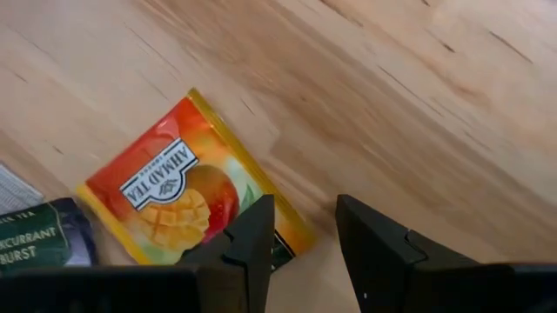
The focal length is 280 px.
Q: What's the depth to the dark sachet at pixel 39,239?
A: 11.9 centimetres.
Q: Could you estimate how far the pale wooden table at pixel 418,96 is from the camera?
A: 10.7 centimetres.
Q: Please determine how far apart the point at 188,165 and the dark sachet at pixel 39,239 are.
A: 7.3 centimetres.
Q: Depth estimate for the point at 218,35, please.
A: 11.3 centimetres.
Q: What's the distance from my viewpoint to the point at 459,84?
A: 10.6 centimetres.
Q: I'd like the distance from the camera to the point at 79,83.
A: 11.8 centimetres.
